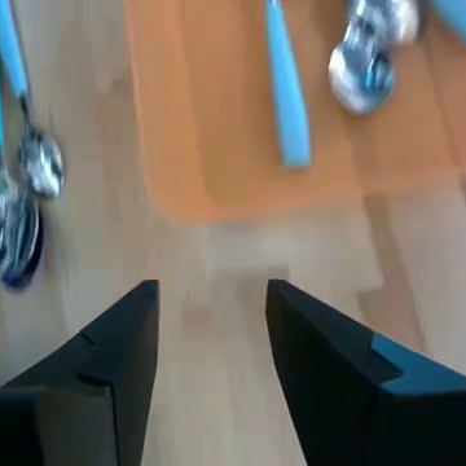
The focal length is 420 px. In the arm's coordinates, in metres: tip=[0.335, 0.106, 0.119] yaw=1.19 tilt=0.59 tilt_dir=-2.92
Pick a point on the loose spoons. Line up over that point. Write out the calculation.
Loose spoons: pixel (13, 242)
Spot straight below the gripper: (285, 291)
Gap right in the picture: about -0.149 m
Gap up in the picture: about 0.028 m
Picture right, in the arm's axes = (cos(yaw), sin(yaw)) = (cos(1.19), sin(1.19)) = (0.372, 0.928)
Picture up, in the arm's axes = (-sin(yaw), cos(yaw)) = (-0.928, 0.372)
Move = gap right * picture right + gap up * picture up = -0.149 * (0.372, 0.928) + 0.028 * (-0.928, 0.372) = (-0.081, -0.128) m
New position = tip + move = (0.335, 0.106) + (-0.081, -0.128) = (0.254, -0.022) m
Distance to move = sqrt((-0.081)^2 + (-0.128)^2) = 0.151 m
Lined up to begin with (within 0.02 m)? 0.151 >= 0.02, so no
